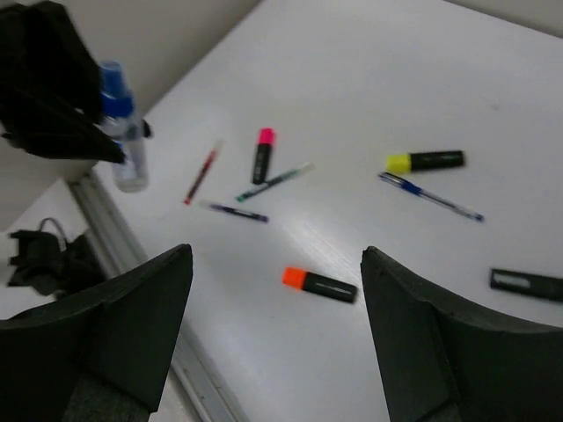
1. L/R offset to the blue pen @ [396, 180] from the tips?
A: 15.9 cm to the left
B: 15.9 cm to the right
B
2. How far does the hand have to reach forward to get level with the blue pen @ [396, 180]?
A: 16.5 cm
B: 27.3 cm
B
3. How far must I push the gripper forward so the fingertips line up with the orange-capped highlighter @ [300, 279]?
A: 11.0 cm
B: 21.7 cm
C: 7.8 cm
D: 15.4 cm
D
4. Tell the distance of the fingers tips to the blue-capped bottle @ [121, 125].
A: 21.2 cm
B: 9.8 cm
A
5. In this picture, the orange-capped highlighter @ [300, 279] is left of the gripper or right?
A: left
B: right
B
